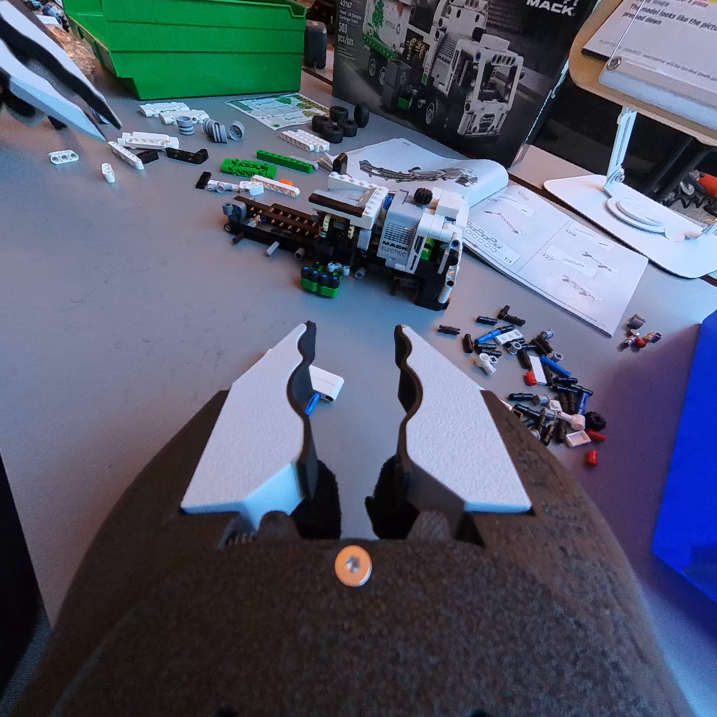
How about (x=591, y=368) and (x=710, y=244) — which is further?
(x=710, y=244)

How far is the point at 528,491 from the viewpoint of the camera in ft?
0.213

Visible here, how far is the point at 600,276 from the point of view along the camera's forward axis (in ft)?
1.039

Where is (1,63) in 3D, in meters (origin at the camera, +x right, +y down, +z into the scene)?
(-0.293, -0.242, 0.247)

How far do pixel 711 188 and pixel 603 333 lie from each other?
375.9 cm

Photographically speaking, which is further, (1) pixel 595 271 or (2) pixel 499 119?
(2) pixel 499 119

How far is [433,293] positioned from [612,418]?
15.5 centimetres

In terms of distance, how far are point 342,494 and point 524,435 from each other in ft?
0.360

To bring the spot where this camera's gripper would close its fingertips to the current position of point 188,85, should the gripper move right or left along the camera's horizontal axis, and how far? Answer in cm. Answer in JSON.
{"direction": "left", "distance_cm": 24.8}

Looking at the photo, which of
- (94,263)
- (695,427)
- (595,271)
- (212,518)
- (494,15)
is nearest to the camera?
(212,518)

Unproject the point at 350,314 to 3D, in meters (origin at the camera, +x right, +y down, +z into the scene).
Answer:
(-0.006, -0.034, 0.237)

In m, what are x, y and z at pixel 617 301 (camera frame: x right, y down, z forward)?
(0.253, -0.055, 0.294)

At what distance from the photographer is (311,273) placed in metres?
0.230

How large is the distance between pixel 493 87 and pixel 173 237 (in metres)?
0.463

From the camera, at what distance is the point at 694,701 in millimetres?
130

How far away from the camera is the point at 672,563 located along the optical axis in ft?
0.491

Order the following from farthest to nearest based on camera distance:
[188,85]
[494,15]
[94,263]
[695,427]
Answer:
1. [188,85]
2. [494,15]
3. [94,263]
4. [695,427]

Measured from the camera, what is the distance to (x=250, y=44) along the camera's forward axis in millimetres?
450

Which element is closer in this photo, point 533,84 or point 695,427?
point 695,427

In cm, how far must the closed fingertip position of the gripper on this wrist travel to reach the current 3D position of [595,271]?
31.3

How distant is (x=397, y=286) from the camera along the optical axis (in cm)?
25.4

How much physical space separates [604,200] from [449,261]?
0.396 meters

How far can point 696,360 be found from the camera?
25.3 centimetres

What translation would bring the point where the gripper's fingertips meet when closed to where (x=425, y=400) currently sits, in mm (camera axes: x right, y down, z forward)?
(21, 28, -63)

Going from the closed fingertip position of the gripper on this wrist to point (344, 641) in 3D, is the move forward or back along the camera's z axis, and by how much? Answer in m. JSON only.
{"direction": "back", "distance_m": 0.110}

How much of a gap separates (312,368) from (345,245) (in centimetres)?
10.1

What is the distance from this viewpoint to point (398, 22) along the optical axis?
0.433 metres
